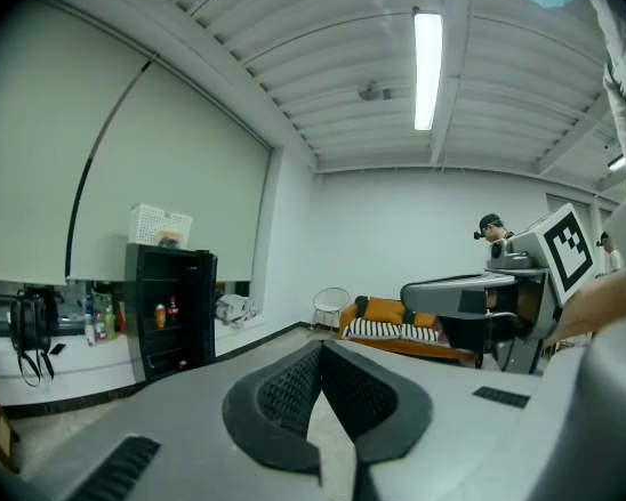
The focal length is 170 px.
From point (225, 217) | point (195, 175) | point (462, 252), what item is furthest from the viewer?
point (462, 252)

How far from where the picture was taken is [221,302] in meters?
1.65

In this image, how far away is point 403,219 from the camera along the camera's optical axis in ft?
7.80

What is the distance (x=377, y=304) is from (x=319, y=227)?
5.005ft

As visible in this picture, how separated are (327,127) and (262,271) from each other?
2.09 meters

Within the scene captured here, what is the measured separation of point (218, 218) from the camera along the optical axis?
1610 mm

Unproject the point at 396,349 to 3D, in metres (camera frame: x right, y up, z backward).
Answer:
(0.915, -1.093, -1.614)

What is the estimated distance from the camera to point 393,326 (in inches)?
72.97

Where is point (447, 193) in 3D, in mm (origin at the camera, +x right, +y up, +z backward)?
(2016, 882, -2141)

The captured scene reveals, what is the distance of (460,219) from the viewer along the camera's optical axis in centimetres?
202.7

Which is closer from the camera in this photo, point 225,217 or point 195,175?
point 195,175

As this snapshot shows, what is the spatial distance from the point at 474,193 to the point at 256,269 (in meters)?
3.32

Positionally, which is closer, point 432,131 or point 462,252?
point 432,131

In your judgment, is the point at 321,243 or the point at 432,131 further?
the point at 321,243

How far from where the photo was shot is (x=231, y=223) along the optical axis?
69.10 inches

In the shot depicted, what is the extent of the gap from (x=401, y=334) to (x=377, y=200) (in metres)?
1.96

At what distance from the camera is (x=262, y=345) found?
194.5 centimetres

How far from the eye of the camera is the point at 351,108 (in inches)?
67.13

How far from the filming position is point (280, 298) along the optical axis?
2.27 m

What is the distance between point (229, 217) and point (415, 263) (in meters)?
2.47

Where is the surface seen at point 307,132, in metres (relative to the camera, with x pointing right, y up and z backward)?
(-0.086, 1.699, -2.229)

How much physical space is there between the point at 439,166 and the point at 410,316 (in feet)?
7.34

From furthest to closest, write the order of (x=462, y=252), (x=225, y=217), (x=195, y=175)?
(x=462, y=252) > (x=225, y=217) > (x=195, y=175)
